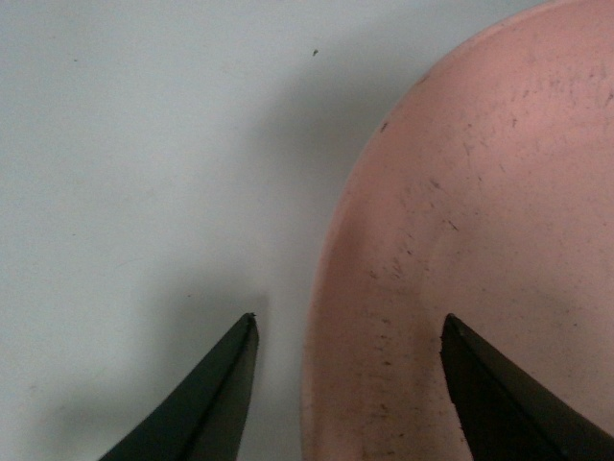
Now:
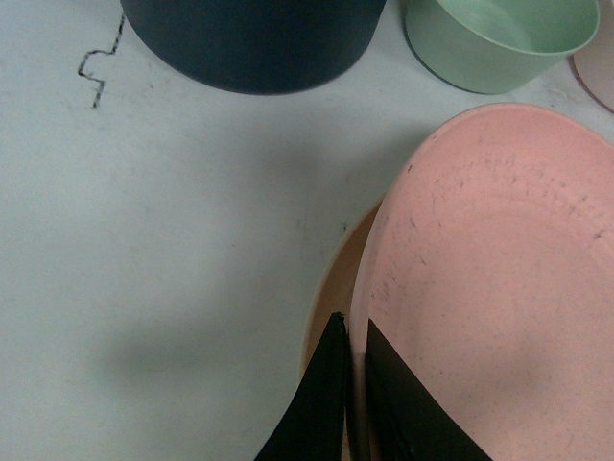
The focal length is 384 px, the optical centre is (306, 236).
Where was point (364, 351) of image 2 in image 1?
on the gripper
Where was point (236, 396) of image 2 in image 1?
out of view
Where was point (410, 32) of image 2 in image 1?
out of view
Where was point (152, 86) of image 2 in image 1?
out of view
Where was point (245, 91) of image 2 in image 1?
out of view
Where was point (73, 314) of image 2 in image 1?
out of view
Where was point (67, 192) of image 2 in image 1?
out of view
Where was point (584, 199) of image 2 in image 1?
out of view
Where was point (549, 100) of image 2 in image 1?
out of view
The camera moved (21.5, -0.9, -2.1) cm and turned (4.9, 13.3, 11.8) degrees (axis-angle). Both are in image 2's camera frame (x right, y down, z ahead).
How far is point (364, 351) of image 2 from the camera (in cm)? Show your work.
In image 1: it moves with the camera, so can't triangulate
Depth: about 8.4 cm
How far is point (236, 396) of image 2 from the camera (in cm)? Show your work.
In image 1: out of view, so can't triangulate
Depth: about 15.4 cm
